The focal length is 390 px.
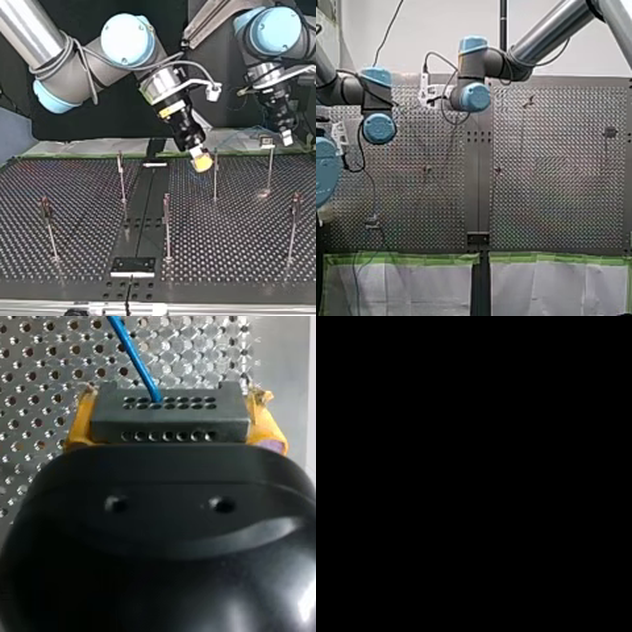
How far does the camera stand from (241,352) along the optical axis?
0.368 metres

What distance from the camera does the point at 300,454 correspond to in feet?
1.275

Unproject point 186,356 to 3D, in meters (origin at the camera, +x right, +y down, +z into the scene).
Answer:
(0.026, -0.108, 0.364)

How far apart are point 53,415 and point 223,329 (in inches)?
6.85

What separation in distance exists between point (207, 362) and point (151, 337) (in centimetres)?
5.6

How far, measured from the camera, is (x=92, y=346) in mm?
355

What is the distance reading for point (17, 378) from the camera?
35.3 centimetres

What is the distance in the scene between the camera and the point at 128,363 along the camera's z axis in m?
0.360

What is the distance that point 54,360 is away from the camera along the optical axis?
0.353 meters

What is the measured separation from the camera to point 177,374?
36.6cm

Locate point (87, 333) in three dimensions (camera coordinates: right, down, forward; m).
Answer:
(-0.063, -0.125, 0.353)

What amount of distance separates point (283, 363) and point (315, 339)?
37 millimetres

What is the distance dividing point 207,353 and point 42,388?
0.154 metres

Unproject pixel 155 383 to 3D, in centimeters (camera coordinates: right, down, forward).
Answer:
(-0.2, -8.4, 36.6)

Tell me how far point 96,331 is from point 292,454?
21.9cm

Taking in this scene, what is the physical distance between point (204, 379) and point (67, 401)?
0.420ft

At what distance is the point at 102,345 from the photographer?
355 millimetres

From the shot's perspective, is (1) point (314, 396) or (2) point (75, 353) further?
(1) point (314, 396)

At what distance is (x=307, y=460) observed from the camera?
1.289 ft
